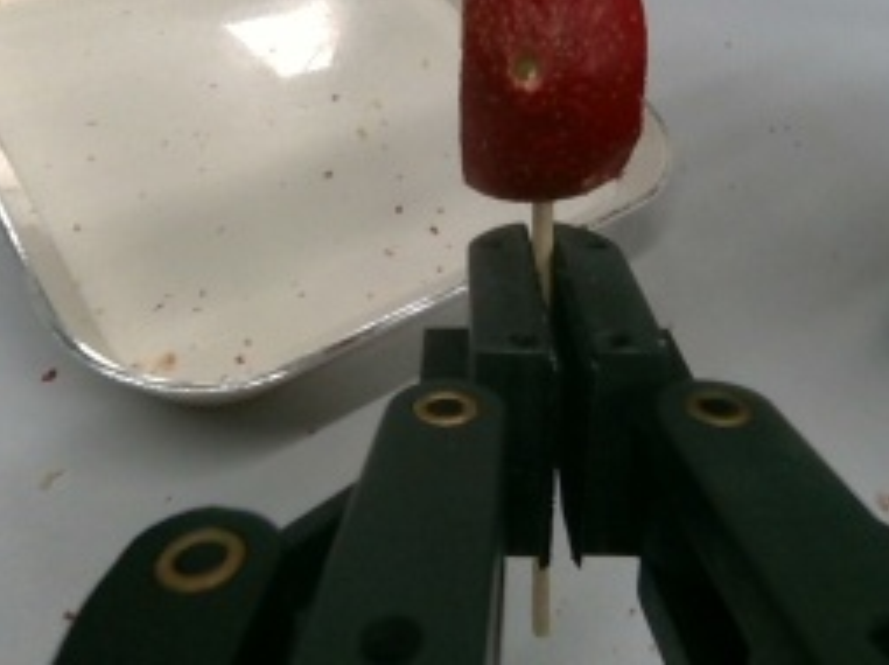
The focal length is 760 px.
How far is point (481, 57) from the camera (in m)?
0.082
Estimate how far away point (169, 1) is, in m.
0.209
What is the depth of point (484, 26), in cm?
8.1
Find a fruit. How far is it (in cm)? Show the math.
Location: (554, 5)
Opposite edges: (463, 73), (645, 73)
Size in pixels = 645 - 463 = 182 px
True size ≈ 2.0 cm
Distance from the camera = focal length × true size / size in pixels = 760 × 2.0 / 182 = 8.4 cm
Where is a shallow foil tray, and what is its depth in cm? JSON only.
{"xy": [187, 47], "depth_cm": 19.8}
